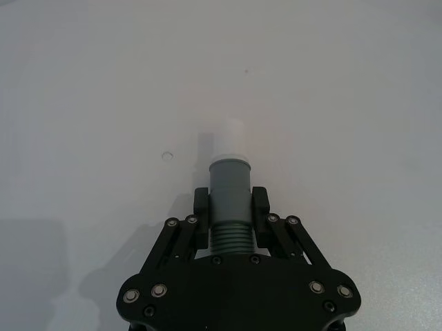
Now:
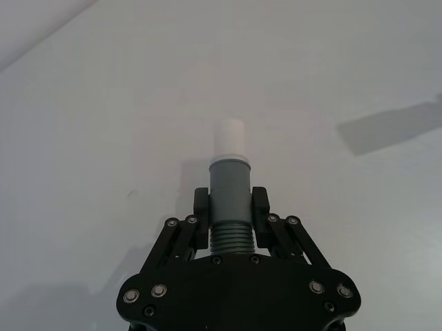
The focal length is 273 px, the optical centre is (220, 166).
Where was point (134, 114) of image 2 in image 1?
[191, 71]
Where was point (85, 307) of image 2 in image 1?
[89, 268]
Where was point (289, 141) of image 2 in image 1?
[361, 146]
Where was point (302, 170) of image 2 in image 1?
[370, 183]
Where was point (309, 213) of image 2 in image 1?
[369, 233]
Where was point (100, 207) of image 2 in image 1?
[132, 160]
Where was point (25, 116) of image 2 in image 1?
[71, 41]
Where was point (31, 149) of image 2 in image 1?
[70, 78]
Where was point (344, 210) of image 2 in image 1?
[411, 242]
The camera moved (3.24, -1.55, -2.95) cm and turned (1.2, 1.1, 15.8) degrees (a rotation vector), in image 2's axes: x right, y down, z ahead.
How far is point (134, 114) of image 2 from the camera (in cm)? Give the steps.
Match in image 1: (191, 71)
Lens distortion: small
Corrected for the turn = (191, 71) rotated by (-1.2, -1.1, -15.8) degrees = (162, 89)
Shift in x = 162 - 134 = 28 px
Pixels from centre = 162 - 220 = -58 px
Depth = (focal length * move right - pixels from centre * move ahead) / shift = (273 * 3.24 - (-58) * (-2.95)) / 28 = (884.52 - 171.1) / 28 = 713.42 / 28 = 25.5 cm
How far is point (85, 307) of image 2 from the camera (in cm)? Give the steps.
Match in image 1: (89, 268)
Lens distortion: small
Corrected for the turn = (89, 268) rotated by (-1.2, -1.1, -15.8) degrees = (116, 309)
Shift in x = 116 - 85 = 31 px
Pixels from centre = 116 - 220 = -104 px
Depth = (focal length * move right - pixels from centre * move ahead) / shift = (273 * 3.24 - (-104) * (-2.95)) / 31 = (884.52 - 306.8) / 31 = 577.72 / 31 = 18.6 cm
